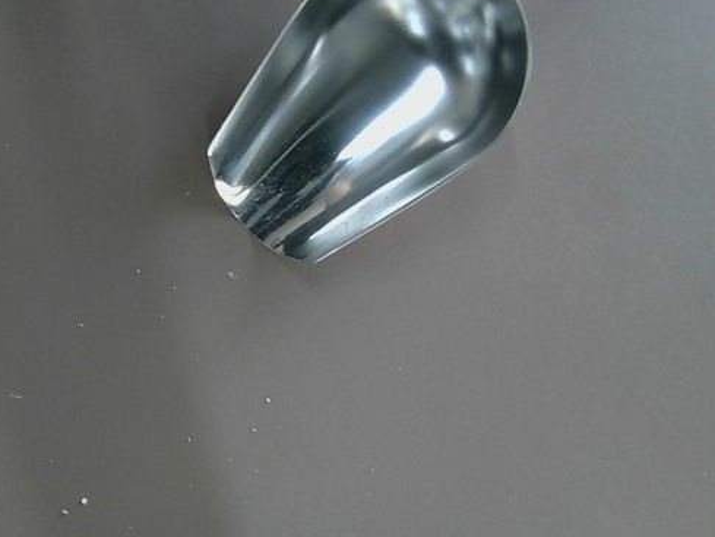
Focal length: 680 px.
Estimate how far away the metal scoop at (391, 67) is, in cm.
27.9
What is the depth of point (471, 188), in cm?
31.5
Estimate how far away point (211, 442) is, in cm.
32.5
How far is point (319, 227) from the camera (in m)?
0.302
